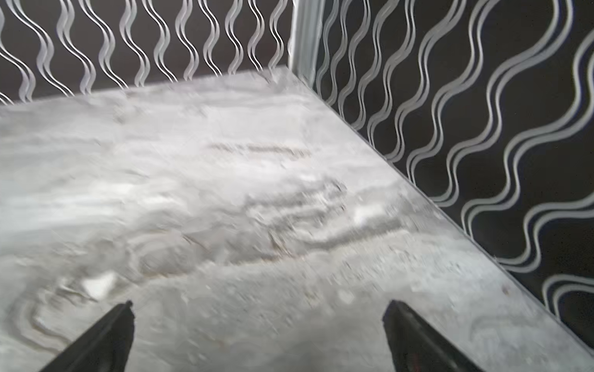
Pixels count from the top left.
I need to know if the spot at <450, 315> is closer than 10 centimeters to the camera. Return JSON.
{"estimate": false}

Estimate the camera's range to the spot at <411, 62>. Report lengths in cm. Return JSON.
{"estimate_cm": 31.9}

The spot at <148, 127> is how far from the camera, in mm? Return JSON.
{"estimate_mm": 306}

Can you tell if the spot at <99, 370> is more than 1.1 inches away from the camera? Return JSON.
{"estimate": true}

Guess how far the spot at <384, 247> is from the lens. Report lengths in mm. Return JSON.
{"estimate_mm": 233}

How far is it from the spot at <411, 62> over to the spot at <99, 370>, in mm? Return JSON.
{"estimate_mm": 364}

